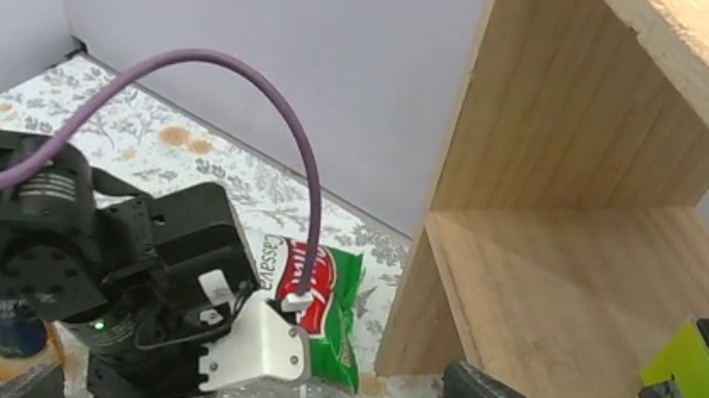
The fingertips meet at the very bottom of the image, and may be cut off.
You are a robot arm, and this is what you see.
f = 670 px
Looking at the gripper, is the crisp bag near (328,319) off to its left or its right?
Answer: Hmm, right.
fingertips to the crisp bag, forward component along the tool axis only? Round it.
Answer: Around 28 cm forward.
